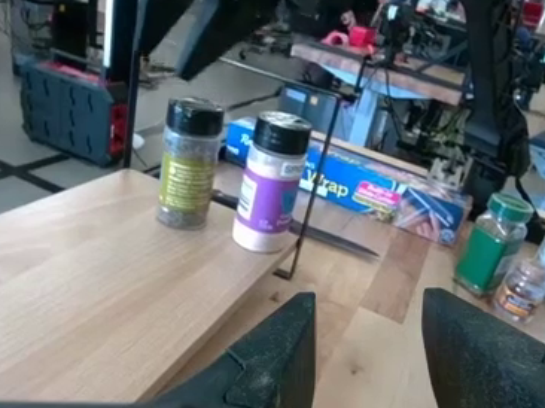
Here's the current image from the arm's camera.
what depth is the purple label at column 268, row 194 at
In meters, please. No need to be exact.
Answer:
0.38 m
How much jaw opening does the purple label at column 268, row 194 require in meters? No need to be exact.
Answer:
0.04 m
